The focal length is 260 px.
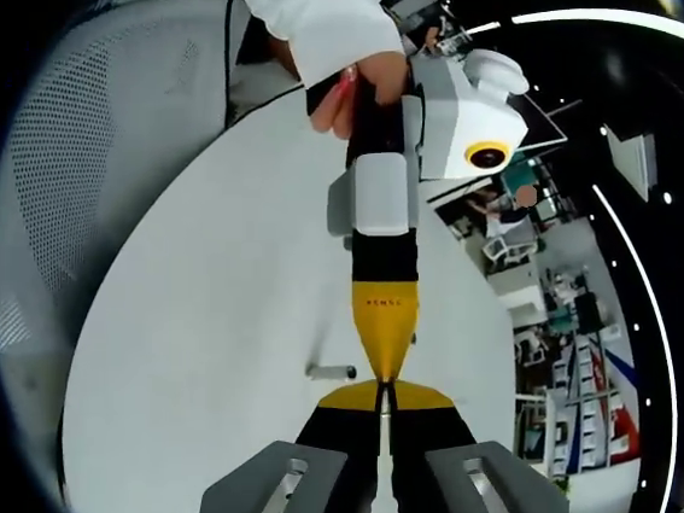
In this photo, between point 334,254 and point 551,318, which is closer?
point 334,254

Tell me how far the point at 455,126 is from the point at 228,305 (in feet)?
0.74

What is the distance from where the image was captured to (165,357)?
162 millimetres

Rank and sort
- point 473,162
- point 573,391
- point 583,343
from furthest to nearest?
point 583,343
point 573,391
point 473,162

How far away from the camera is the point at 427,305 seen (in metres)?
0.45

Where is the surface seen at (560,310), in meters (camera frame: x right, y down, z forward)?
(3.291, 0.801, 2.774)

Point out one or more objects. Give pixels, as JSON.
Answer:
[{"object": "cotter pin", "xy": [384, 424]}]

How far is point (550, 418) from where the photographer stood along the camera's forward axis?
1.81 m

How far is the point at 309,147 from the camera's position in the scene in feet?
1.22

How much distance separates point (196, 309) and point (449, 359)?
45.9cm

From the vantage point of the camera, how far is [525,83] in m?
0.10

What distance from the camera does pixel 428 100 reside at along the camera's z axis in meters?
0.10

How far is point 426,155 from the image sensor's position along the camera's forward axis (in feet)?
0.46

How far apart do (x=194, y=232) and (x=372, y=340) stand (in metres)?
0.20

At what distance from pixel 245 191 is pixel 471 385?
1.951 ft

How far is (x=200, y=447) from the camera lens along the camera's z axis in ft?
0.48

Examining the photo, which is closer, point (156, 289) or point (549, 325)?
point (156, 289)

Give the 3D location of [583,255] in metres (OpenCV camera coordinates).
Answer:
(4.838, -0.101, 3.455)
